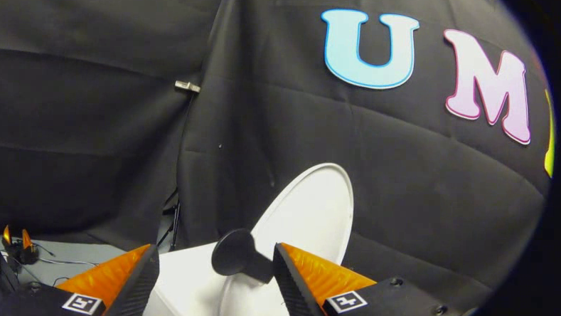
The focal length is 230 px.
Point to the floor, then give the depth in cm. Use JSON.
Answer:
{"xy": [78, 253], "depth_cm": 74.4}

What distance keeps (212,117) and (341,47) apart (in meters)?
0.61

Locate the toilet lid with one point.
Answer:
[316,213]

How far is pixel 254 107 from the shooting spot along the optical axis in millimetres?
875

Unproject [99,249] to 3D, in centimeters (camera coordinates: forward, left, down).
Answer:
(84.5, 88.9, 57.0)

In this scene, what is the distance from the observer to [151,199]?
968mm

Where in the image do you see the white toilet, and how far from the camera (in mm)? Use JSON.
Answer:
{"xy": [199, 314], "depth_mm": 235}

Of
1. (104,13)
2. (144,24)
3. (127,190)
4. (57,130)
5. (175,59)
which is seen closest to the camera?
(104,13)

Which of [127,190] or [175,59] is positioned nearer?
[175,59]

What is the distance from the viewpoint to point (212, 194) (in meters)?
1.03

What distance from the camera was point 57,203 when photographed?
2.103 ft

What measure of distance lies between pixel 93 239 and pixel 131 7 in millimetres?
1277

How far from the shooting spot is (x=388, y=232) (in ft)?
1.98

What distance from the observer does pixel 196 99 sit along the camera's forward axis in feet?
3.06

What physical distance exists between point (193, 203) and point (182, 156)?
0.27 metres

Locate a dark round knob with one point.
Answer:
[235, 253]

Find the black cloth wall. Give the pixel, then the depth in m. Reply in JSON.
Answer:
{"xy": [78, 99], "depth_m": 0.555}

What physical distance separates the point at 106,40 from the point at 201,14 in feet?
1.47

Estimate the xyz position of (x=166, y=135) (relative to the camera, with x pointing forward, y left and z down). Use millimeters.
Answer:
(920, 492, -113)

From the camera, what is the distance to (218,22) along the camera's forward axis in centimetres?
87.3

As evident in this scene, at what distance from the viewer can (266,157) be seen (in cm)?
85.5

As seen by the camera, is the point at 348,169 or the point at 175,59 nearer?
the point at 348,169
